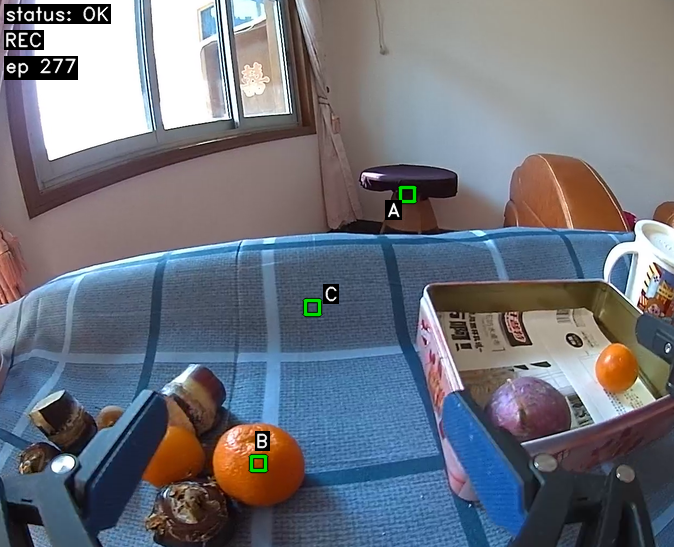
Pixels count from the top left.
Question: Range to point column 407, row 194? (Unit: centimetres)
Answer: 192.1

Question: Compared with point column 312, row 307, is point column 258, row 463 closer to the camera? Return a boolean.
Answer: true

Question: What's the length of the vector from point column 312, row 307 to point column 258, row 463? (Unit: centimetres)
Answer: 15.3

